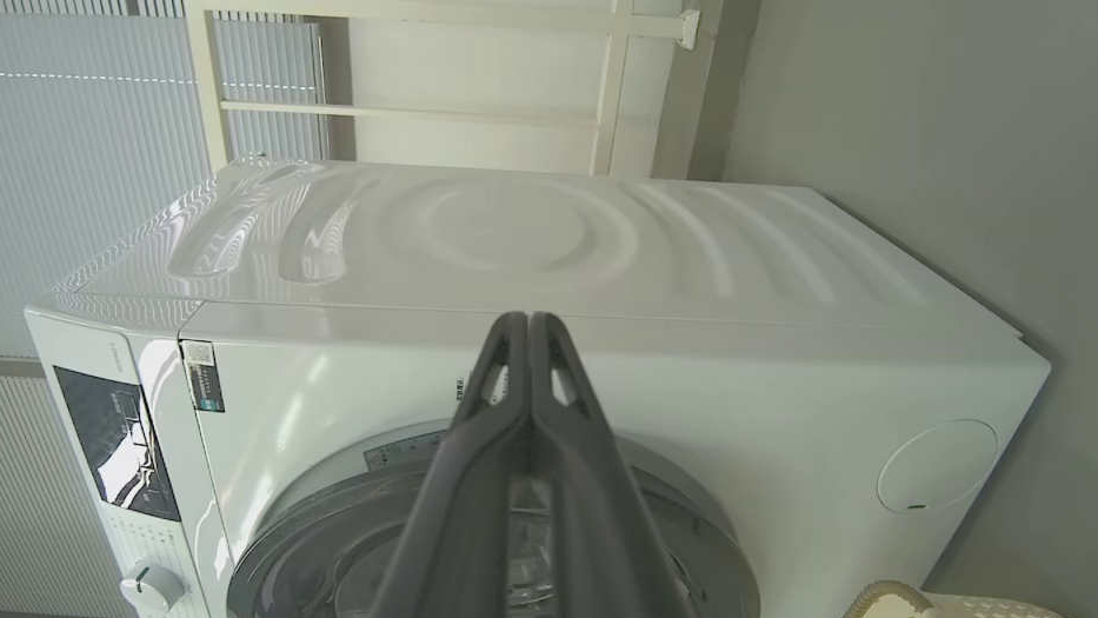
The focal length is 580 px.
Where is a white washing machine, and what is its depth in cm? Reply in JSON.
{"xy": [258, 343], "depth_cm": 40.2}
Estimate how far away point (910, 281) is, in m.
0.505
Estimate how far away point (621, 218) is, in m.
0.618
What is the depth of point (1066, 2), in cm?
41.9
